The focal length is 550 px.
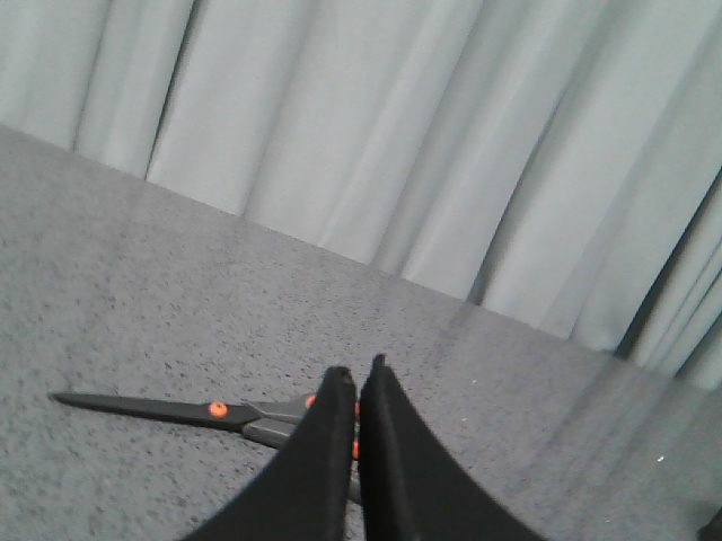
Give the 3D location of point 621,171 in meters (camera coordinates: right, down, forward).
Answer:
(0.294, -0.087, 0.636)

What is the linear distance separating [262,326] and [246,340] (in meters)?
0.029

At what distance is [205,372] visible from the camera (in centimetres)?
34.3

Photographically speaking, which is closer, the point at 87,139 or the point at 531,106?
the point at 87,139

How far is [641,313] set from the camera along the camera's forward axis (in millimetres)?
778

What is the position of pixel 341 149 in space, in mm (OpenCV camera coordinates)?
(-22, -105, 591)

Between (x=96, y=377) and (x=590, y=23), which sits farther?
(x=590, y=23)

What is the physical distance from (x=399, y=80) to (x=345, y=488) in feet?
1.707

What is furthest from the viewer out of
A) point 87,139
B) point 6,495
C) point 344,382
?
point 87,139

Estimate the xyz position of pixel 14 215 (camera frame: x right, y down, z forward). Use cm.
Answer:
(-25.5, -2.4, 41.2)

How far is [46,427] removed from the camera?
25.8cm

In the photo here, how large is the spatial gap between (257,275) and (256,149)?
0.151 meters

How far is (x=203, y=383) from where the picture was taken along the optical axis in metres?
0.333

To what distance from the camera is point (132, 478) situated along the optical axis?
25.4cm

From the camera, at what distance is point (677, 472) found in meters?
0.503

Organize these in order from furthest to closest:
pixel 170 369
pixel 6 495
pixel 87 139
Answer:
pixel 87 139
pixel 170 369
pixel 6 495

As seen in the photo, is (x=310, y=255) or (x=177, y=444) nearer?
(x=177, y=444)

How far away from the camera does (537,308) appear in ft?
2.286

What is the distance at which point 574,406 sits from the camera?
53.8 centimetres

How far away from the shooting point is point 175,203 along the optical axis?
0.561 meters

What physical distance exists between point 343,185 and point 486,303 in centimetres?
24.8

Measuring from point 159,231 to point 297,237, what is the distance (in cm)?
17.0

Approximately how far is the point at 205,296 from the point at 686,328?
656 millimetres
